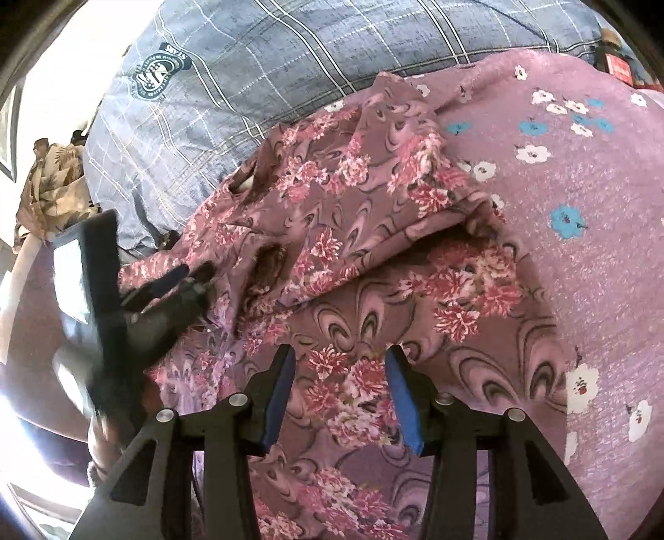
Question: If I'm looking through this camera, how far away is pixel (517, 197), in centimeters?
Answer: 10.9 cm

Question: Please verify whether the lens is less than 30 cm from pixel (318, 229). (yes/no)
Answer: Yes

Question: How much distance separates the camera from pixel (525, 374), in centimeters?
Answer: 7.7 cm

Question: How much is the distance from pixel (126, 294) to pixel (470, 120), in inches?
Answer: 14.0 in

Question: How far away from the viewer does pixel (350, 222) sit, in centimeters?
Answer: 15.4 cm

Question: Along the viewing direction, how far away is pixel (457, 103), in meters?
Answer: 0.166 m

